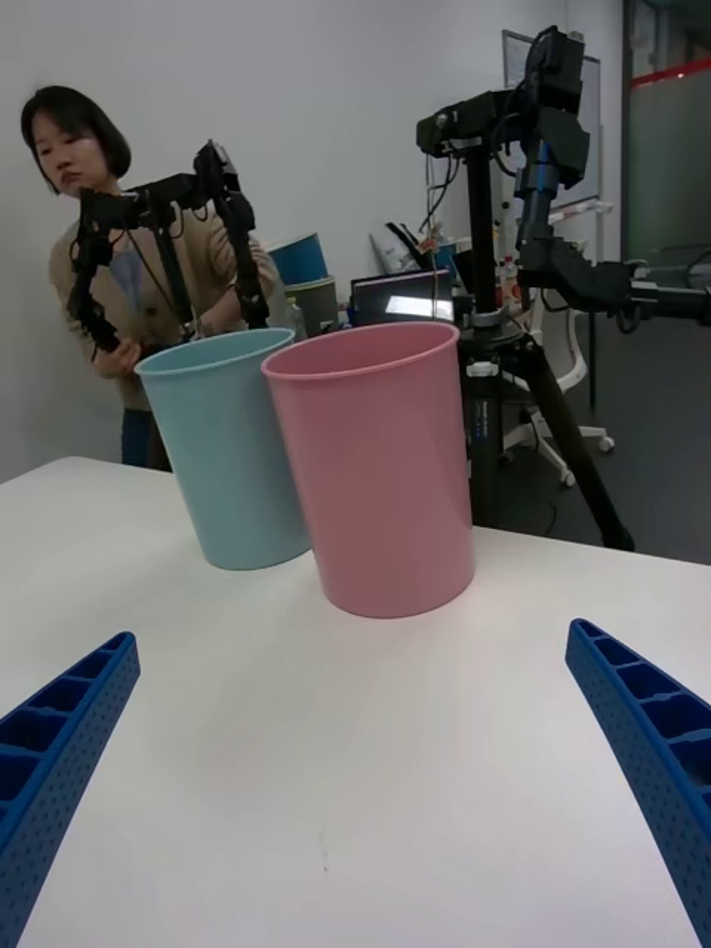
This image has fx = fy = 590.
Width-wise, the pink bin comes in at 5.5 inches.
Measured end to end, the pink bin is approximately 10.6 inches.
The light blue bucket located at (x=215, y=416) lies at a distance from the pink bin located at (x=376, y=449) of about 7.2 inches.
